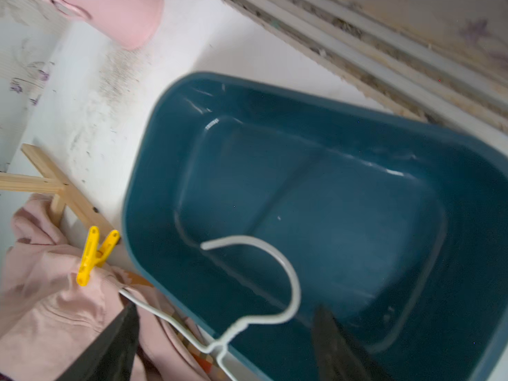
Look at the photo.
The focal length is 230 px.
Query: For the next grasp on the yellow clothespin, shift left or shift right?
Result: Looks like left.
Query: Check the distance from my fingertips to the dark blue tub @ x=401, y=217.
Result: Looks like 5.8 inches.
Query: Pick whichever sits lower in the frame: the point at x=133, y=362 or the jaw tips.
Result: The point at x=133, y=362 is lower in the frame.
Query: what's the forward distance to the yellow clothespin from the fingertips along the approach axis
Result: Approx. 4.6 inches.
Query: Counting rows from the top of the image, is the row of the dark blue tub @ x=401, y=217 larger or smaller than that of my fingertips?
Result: The row number is smaller for the dark blue tub @ x=401, y=217.
